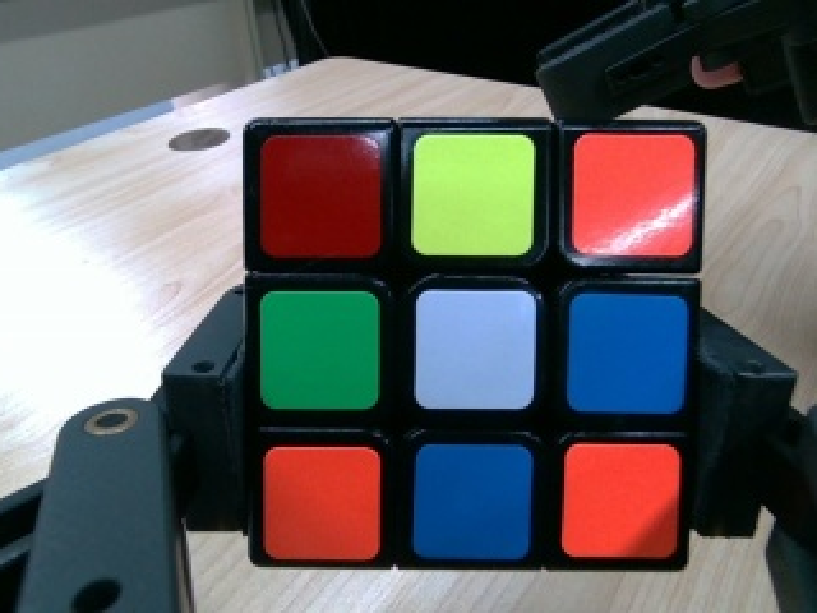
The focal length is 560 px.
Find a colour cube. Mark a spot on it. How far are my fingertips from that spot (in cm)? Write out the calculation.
Where the fingertips would meet: at (440, 338), depth ≈ 11.2 cm
Colour cube: at (476, 249), depth ≈ 7.3 cm
Forward = object depth − fingertip depth = 7.3 − 11.2 = -3.9 cm
Right of the fingertips ≈ 0.1 cm
Down from the fingertips ≈ -1.4 cm
Distance = √(forward² + right² + down²) = √((-3.9)² + 0.1² + (-1.4)²) = 4.1 cm
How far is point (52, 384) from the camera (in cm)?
22.9
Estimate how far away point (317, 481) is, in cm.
7.5
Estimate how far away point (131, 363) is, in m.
0.236
